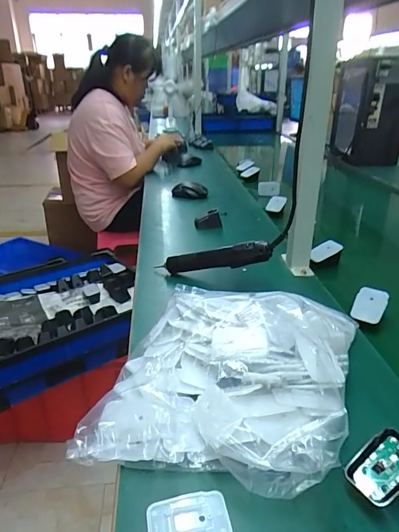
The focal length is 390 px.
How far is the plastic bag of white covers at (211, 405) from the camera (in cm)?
48.1
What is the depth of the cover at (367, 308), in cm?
61.8
